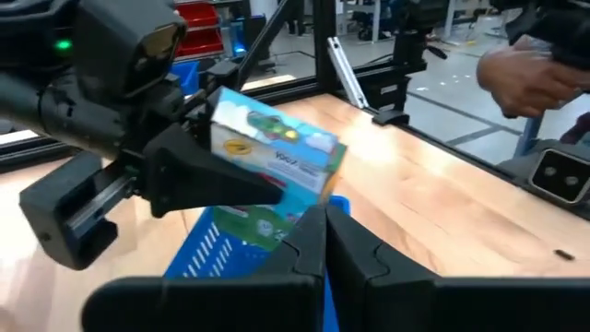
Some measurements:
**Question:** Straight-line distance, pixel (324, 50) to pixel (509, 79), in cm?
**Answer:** Estimated: 32.4 centimetres.

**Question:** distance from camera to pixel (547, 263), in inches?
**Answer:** Somewhere near 9.4 inches.

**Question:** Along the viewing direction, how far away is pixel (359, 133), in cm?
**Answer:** Estimated at 46.3 centimetres.

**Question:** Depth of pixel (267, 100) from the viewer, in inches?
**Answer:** Depth: 23.0 inches.

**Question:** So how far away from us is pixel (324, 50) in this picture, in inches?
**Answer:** I'd estimate 22.9 inches.

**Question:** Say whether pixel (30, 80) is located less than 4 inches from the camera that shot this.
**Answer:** No.

